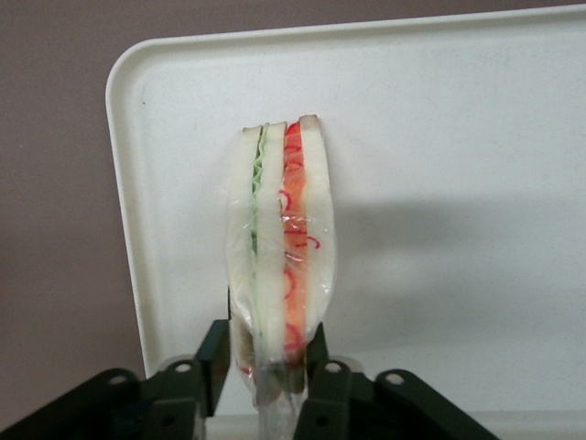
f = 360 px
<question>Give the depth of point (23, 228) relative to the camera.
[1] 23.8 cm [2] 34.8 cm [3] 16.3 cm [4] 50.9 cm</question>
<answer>[1]</answer>
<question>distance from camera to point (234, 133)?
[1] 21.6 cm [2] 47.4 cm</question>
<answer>[1]</answer>
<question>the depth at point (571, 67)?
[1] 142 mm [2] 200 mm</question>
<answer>[2]</answer>
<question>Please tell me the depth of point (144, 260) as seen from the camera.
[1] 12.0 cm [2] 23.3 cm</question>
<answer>[2]</answer>
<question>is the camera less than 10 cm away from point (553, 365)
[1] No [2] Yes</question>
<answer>[1]</answer>
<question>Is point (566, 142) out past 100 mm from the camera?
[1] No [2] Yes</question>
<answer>[2]</answer>
